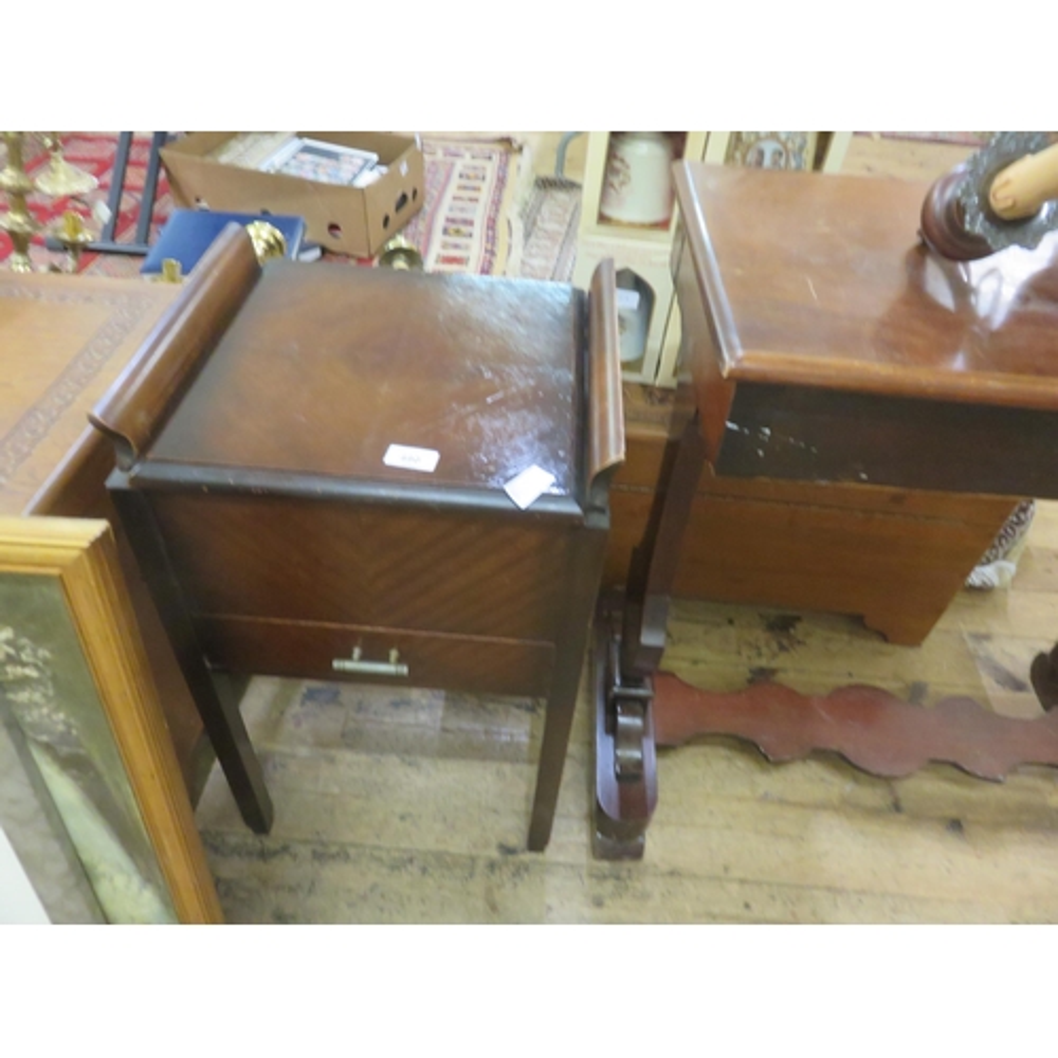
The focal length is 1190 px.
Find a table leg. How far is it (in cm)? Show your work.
Position in the image: (640, 661)
Endpoints: (606, 855), (695, 415)
Span in pixels = √((695 - 606)² + (855 - 415)²) = 449 px
Actual span ≈ 48.1 cm
Distance = focal length × actual span / span in pixels = 1190 × 48.1 / 449 = 127.5 cm
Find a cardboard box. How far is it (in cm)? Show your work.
Position in the image: (301, 195)
Endpoints: (166, 170), (424, 199)
Span in pixels = √((424 - 166)² + (199 - 170)²) = 260 px
Actual span ≈ 41.5 cm
Distance = focal length × actual span / span in pixels = 1190 × 41.5 / 260 = 189.9 cm
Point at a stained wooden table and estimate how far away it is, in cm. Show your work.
Position in the image: (373, 485)
Endpoints: (94, 422), (606, 532)
Span in pixels = √((606 - 94)² + (532 - 422)²) = 524 px
Actual span ≈ 44.1 cm
Distance = focal length × actual span / span in pixels = 1190 × 44.1 / 524 = 100.2 cm
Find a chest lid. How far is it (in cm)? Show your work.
Position in the image: (390, 379)
Endpoints: (187, 388), (580, 375)
Span in pixels = √((580 - 187)² + (388 - 375)²) = 393 px
Actual span ≈ 33.8 cm
Distance = focal length × actual span / span in pixels = 1190 × 33.8 / 393 = 102.3 cm
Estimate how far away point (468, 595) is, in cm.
99.9
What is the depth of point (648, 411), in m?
1.40
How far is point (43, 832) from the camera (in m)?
0.98
